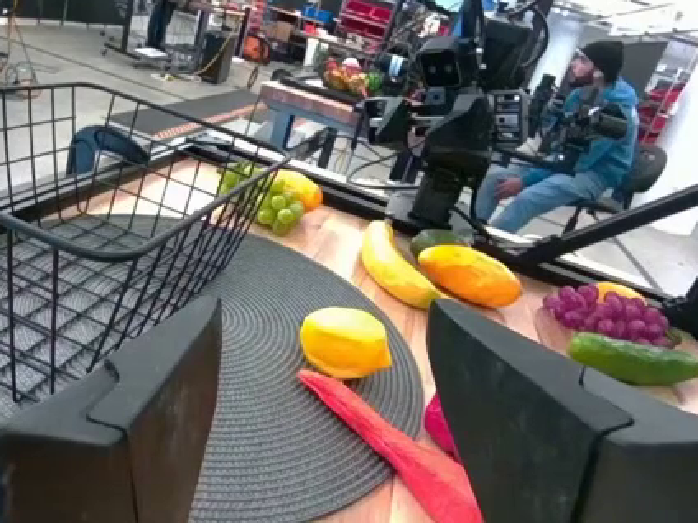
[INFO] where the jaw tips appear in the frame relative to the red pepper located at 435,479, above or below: Above.
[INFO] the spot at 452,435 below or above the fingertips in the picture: Below.
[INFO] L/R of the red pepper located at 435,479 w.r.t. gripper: Right.
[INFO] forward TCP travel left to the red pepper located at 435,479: 0.15 m.
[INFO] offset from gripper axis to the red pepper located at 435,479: Right 0.08 m and down 0.20 m.
